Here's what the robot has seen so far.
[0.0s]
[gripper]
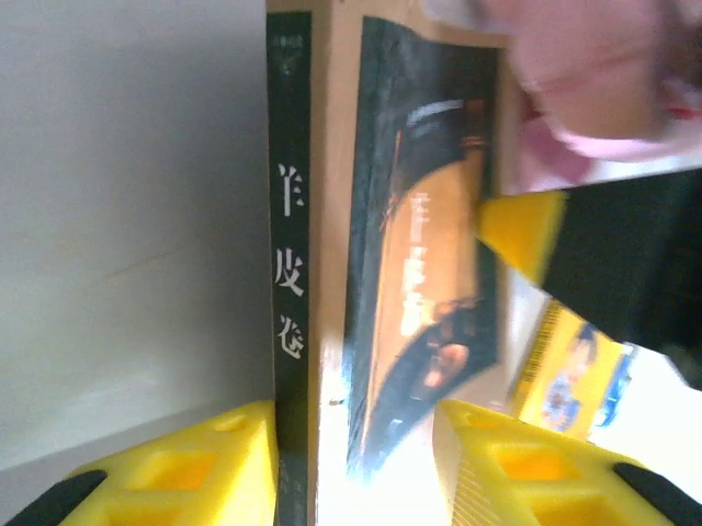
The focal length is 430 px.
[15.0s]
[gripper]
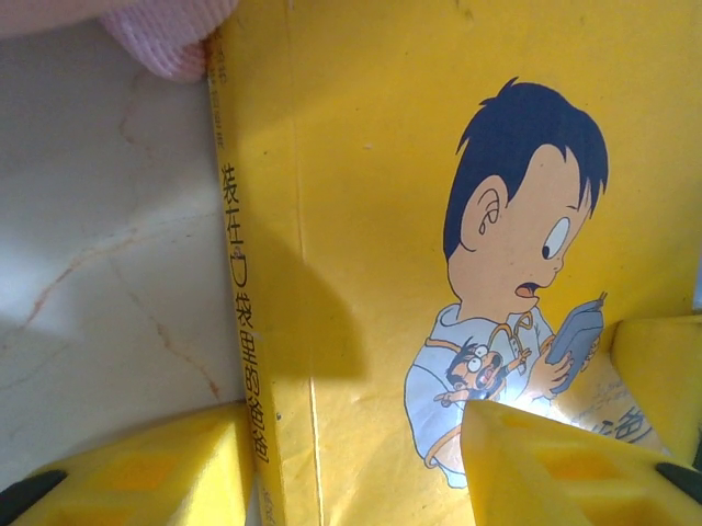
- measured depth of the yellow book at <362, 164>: 8 cm.
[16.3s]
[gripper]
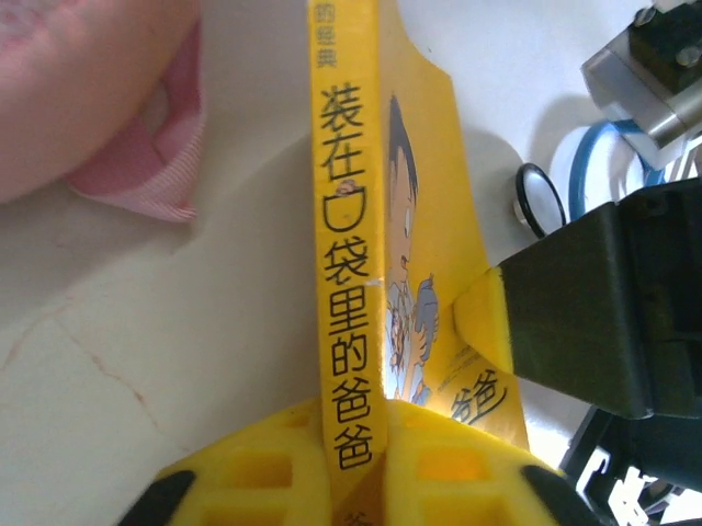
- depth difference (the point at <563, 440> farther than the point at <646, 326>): 14 cm.
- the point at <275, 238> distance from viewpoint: 16 cm.
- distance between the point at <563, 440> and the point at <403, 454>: 24 cm.
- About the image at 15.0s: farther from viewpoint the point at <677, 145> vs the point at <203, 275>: The point at <677, 145>.
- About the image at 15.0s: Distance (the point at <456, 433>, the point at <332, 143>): 8 cm.
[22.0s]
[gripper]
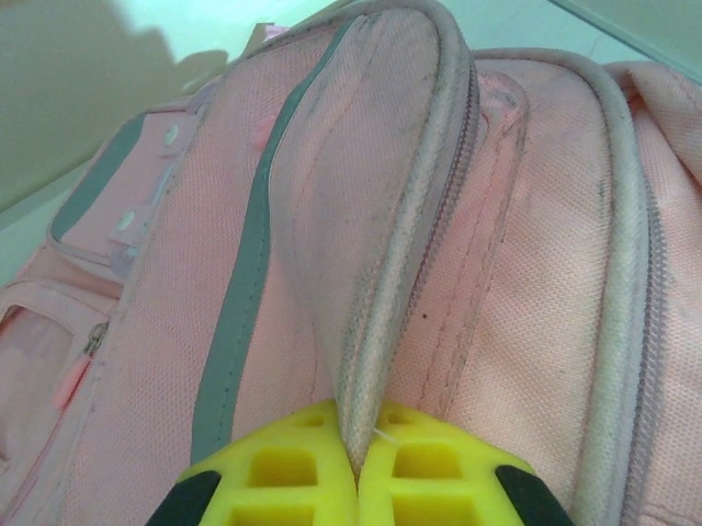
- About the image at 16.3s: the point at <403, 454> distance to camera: 7 cm.
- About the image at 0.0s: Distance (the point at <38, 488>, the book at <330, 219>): 9 cm.
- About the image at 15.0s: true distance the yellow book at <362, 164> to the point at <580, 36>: 6 cm.
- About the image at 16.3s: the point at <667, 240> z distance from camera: 12 cm.
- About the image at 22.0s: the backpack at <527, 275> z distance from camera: 9 cm.
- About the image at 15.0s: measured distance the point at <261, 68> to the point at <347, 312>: 5 cm.
